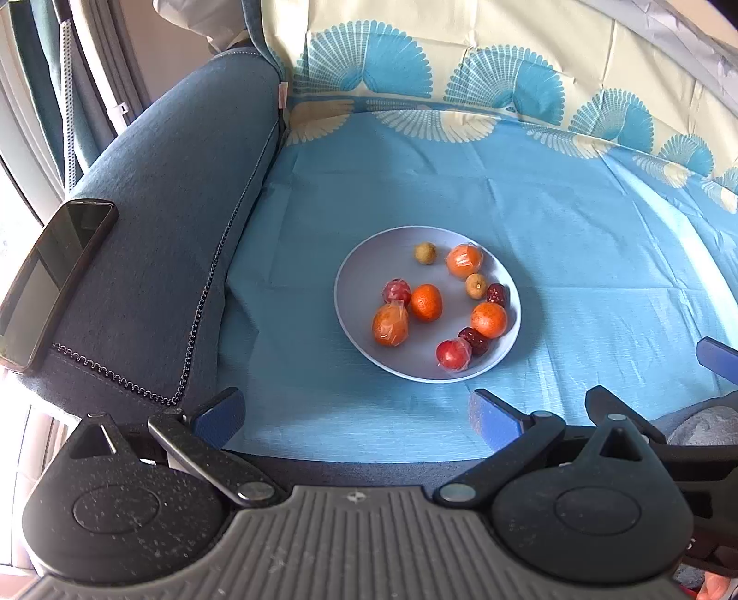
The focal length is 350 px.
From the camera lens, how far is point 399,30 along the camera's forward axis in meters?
0.476

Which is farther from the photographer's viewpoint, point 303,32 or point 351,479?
point 303,32

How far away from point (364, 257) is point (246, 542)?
34.9cm

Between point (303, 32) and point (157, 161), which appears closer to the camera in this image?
point (157, 161)

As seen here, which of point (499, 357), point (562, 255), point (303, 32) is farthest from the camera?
point (303, 32)

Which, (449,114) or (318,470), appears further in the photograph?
(449,114)

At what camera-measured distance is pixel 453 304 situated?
0.362 m

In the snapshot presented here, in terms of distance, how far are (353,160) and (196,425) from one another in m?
0.511

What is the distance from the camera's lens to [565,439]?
0.264ft

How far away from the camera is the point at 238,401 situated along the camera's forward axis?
12.8 centimetres

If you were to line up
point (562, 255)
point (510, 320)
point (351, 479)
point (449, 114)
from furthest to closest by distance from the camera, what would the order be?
point (449, 114), point (562, 255), point (510, 320), point (351, 479)

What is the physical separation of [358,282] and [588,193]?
0.461 m

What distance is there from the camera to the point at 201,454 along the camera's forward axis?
72mm

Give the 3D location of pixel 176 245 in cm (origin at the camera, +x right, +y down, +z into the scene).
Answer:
(-17.2, -5.9, 28.7)

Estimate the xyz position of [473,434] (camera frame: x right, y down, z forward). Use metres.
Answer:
(0.104, 0.116, 0.288)

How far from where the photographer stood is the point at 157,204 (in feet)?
0.901

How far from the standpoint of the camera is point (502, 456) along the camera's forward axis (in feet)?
0.236

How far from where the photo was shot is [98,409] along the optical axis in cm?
18.4

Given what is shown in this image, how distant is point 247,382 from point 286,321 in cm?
7.8

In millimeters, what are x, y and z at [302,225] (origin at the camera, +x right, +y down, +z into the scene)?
(-75, -108, 440)

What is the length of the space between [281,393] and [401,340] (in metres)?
0.123

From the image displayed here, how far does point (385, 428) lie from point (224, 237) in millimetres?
277

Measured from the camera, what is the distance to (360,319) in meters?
0.342
